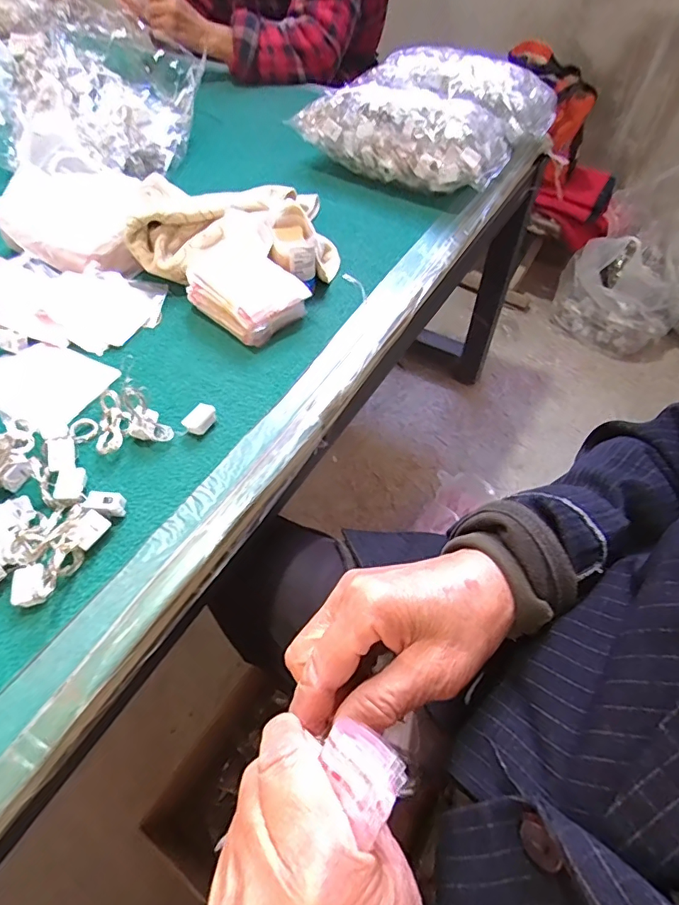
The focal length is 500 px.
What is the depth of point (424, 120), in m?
0.69
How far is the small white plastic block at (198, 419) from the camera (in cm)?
45.3
